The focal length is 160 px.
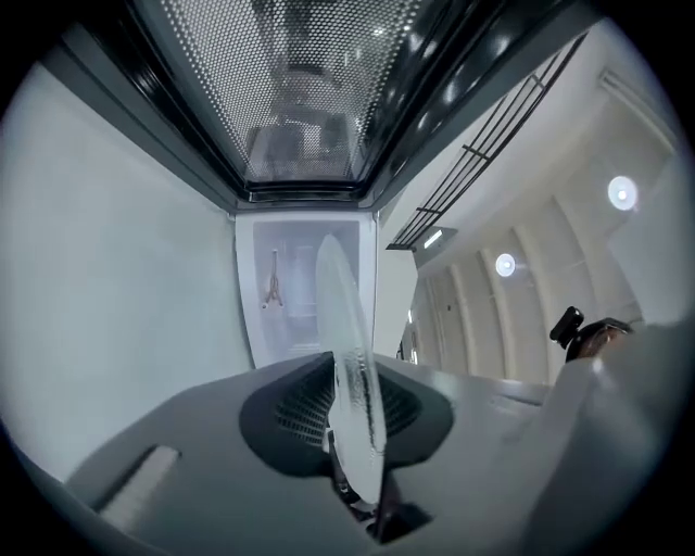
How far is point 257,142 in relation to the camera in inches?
4.58

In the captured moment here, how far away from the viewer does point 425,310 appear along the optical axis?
5.383 meters

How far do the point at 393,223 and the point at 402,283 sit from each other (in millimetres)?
1417

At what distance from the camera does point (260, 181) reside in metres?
0.179

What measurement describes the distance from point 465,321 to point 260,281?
5454mm

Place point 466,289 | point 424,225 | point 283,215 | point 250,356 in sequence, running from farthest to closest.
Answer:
point 466,289 > point 424,225 > point 250,356 > point 283,215

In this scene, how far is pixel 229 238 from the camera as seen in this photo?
0.829 feet

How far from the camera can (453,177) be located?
88.94 inches

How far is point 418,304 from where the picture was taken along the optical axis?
550.8cm

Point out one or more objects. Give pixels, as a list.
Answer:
- plate (351,357)

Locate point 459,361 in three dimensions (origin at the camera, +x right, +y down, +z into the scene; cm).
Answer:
(350.9, 261.9, 403.9)

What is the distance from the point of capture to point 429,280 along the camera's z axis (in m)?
5.281

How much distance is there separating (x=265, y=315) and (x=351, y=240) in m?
0.220

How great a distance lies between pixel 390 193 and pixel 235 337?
0.355m

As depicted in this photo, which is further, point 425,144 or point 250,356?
point 250,356

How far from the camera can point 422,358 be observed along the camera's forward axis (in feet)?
17.113

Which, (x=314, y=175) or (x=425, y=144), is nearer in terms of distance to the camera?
(x=425, y=144)

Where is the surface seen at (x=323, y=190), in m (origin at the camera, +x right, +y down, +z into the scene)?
(-0.029, -0.113, 0.202)
